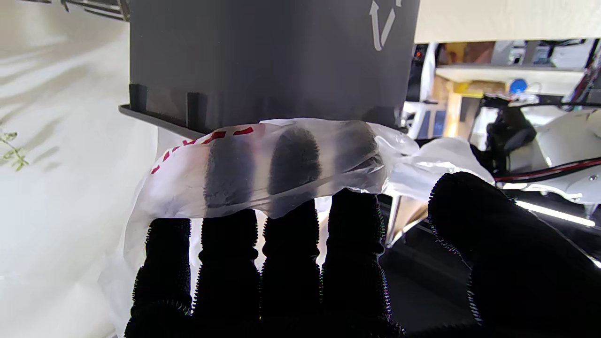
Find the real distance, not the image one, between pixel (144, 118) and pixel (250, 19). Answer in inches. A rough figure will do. 4 in
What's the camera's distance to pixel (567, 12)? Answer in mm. 537 mm
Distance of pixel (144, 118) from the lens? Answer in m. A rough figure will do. 0.17 m
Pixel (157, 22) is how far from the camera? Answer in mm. 158 mm
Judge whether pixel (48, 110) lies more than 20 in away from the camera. no
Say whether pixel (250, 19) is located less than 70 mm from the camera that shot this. no
